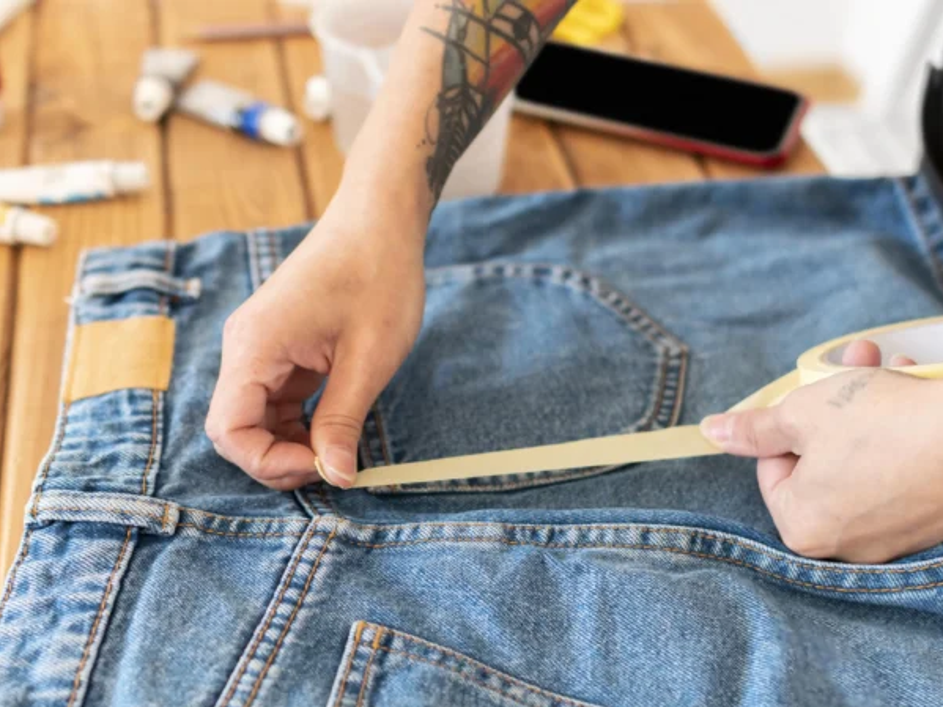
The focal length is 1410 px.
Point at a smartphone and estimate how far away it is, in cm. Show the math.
Position in the image: (663, 104)
Edge pixels: (525, 77), (798, 133)
Size in pixels = √((798 - 525)² + (133 - 77)²) = 279 px
Actual size ≈ 14.4 cm
Distance from the camera = focal length · actual size / size in pixels = 1410 · 14.4 / 279 = 72.8 cm
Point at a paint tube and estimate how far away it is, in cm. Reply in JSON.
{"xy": [55, 183], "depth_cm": 64.5}
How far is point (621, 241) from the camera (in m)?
0.634
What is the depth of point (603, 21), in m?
0.788
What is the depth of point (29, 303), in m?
0.596
